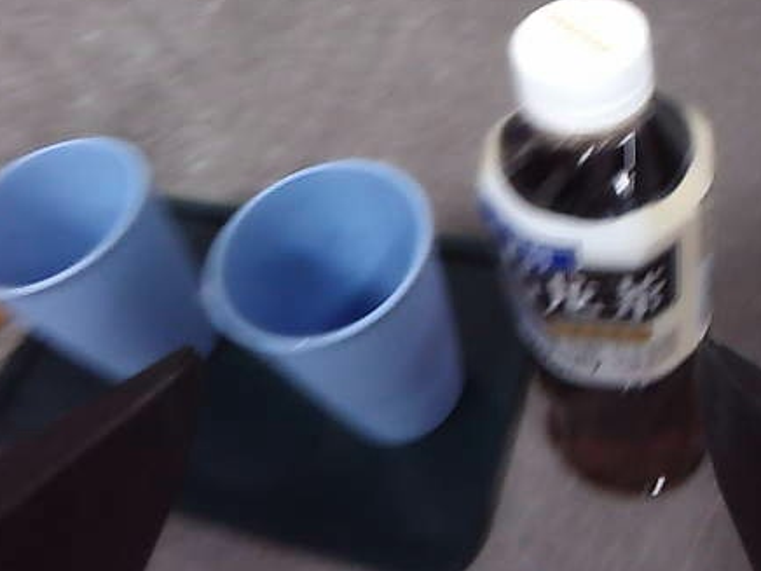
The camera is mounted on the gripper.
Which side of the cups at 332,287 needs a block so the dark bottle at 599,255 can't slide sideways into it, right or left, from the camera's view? Right
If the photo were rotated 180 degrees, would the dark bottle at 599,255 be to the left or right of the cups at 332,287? Left
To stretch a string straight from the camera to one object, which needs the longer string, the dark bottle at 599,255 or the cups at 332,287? The cups
